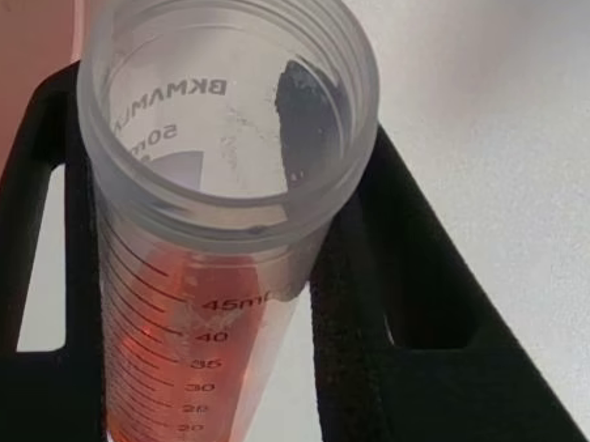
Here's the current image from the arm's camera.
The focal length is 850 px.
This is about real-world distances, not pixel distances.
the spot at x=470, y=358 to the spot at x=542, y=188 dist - 19.2 cm
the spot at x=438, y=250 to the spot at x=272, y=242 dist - 1.7 cm
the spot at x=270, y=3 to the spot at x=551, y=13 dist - 15.7 cm
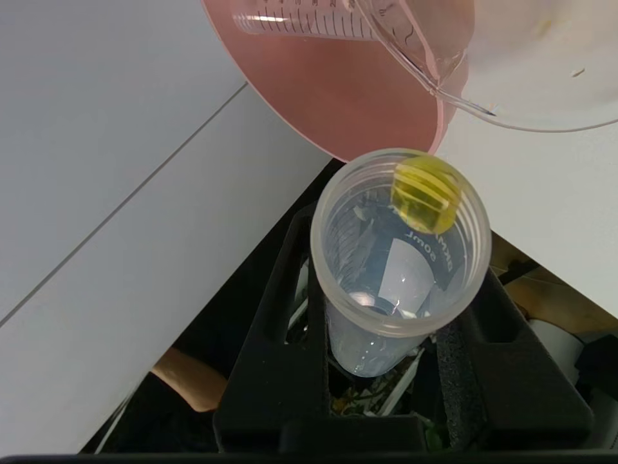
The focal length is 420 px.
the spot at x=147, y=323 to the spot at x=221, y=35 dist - 43.4 cm
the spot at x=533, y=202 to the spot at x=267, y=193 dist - 41.7 cm
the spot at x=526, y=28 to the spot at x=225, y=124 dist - 31.1 cm
